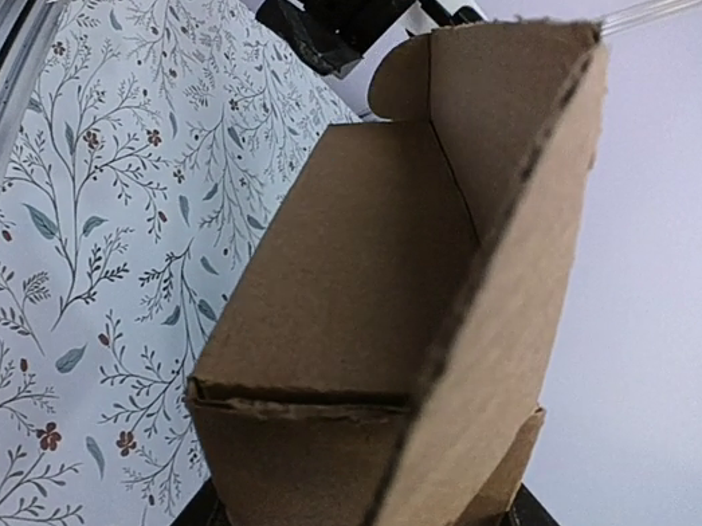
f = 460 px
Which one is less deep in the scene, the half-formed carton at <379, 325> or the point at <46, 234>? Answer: the half-formed carton at <379, 325>
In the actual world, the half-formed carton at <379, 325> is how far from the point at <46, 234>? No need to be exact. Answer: 0.31 m
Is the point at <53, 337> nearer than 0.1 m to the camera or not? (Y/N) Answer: N
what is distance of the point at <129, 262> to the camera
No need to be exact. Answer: 0.34 m
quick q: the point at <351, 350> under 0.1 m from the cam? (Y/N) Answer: Y
